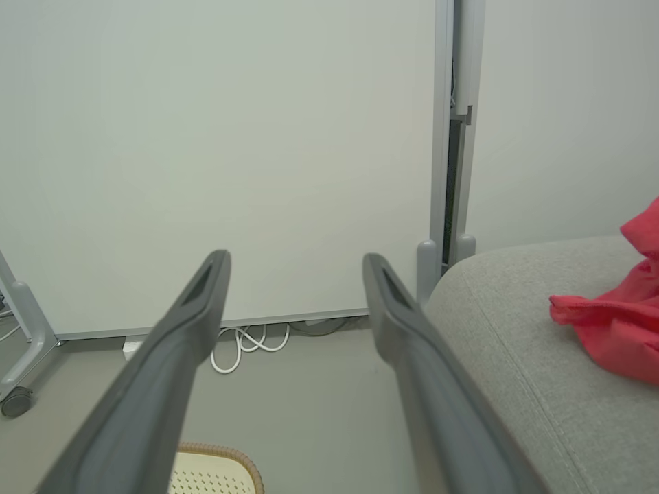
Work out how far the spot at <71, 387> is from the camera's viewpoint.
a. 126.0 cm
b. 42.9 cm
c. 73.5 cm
c

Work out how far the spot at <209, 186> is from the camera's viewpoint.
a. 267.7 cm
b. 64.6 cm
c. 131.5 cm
b

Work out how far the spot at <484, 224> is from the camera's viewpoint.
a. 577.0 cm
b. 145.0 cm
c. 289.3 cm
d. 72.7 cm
d

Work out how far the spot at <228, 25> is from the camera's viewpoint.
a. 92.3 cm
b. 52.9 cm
b

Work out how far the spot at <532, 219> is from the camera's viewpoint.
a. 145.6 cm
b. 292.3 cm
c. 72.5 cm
c

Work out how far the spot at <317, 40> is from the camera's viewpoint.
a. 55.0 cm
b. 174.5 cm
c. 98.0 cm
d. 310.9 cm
a

